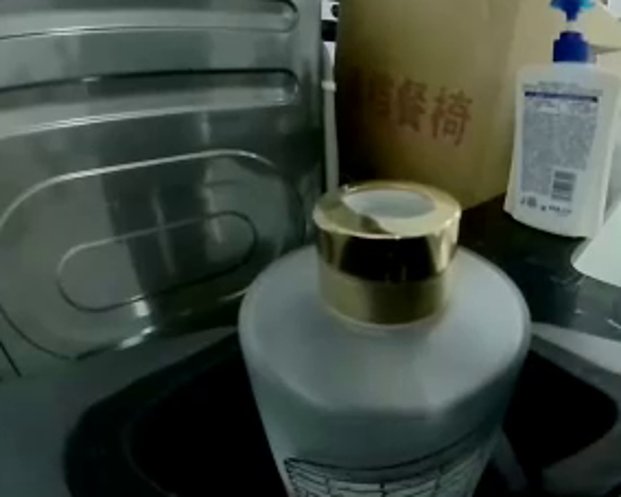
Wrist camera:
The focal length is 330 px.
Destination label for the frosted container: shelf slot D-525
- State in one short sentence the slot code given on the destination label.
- The slot code is D-525.
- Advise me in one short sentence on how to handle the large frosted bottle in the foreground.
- Grip it firmly around the body and keep it upright, since the top may not be securely fastened.
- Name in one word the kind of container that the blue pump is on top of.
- Bottle
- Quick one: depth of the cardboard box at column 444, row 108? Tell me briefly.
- 46.4 cm, roughly.
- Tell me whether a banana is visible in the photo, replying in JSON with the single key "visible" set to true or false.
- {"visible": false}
